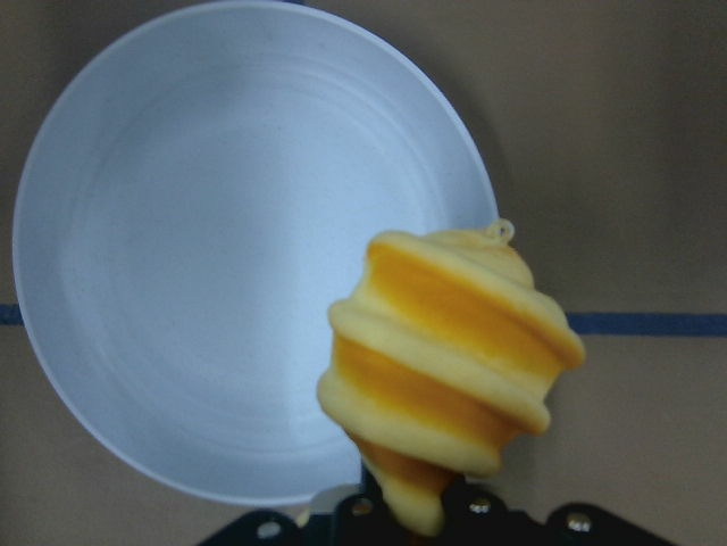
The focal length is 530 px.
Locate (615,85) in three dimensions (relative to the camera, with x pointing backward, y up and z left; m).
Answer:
(-0.220, 0.078, -0.104)

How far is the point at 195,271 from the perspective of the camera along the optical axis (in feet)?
0.78

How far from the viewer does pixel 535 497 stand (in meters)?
0.23

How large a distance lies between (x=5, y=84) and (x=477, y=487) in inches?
10.38

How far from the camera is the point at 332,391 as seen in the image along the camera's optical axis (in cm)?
12.4

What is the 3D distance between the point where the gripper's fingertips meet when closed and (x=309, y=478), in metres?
0.09

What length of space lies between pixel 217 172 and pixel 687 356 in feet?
0.72

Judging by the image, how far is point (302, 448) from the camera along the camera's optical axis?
0.24 metres

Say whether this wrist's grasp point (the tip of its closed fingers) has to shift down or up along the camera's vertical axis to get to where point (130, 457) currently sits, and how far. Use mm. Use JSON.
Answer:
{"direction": "down", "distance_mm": 22}

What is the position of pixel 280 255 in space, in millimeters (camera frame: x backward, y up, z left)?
(-235, 8, 38)

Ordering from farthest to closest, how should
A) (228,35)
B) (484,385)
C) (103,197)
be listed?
1. (103,197)
2. (228,35)
3. (484,385)

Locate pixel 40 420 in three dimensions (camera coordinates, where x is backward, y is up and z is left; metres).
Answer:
(-0.251, -0.070, 0.155)

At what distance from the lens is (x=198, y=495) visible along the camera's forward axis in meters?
0.23

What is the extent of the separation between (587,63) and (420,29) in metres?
0.07

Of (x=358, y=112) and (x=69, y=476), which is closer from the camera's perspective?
(x=358, y=112)

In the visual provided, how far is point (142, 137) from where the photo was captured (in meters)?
0.23

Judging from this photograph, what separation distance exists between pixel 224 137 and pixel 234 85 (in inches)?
0.87

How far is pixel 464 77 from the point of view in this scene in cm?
22.4

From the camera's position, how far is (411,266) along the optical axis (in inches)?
4.92

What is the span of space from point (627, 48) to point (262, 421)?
0.22 m

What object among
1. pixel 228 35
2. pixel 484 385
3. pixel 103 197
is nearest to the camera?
pixel 484 385

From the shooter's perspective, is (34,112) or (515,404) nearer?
(515,404)

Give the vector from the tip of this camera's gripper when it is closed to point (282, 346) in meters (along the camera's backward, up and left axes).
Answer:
(-0.078, 0.025, 0.049)

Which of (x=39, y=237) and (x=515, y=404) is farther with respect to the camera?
(x=39, y=237)

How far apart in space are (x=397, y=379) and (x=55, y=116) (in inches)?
7.64

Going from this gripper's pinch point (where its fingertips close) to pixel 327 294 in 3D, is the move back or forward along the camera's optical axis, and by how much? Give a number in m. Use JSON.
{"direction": "forward", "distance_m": 0.074}

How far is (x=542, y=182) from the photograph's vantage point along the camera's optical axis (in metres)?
0.23
